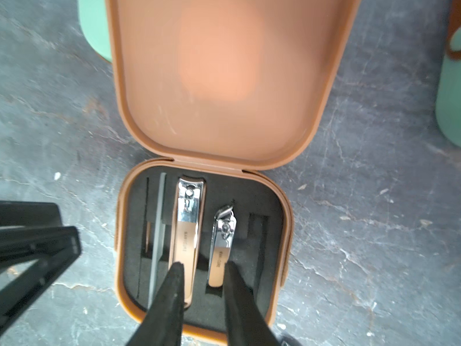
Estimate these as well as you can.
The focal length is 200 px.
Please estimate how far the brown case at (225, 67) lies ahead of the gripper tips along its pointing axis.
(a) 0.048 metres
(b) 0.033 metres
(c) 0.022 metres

(a) 0.048 metres

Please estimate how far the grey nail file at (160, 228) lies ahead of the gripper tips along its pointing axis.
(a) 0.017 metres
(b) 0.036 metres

(b) 0.036 metres

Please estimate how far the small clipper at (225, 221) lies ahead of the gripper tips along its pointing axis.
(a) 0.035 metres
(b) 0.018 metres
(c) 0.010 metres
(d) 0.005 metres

(a) 0.035 metres

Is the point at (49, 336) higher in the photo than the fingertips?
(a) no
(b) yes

(a) no

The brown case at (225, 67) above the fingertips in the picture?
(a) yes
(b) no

(a) yes

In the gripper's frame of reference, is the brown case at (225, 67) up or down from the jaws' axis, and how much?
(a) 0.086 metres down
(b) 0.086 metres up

(b) 0.086 metres up

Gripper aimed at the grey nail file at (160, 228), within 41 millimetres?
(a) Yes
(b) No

(a) Yes

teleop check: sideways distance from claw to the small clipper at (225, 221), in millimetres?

13 millimetres right

